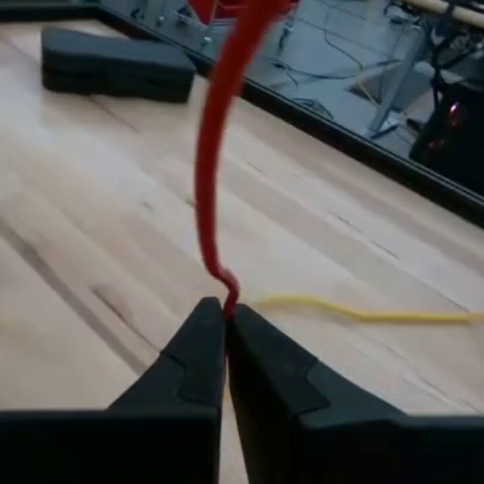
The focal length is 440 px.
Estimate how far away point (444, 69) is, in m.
2.257
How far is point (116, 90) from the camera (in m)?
0.452
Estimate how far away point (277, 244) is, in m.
0.324
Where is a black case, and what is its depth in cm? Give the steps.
Location: (94, 65)
Endpoints: (43, 58), (193, 78)
Size in the image = sqrt((193 - 43)^2 + (78 - 58)^2) = 151 px
Real size: about 15.4 cm
Depth = focal length * real size / size in the image = 440 * 15.4 / 151 = 44.9 cm
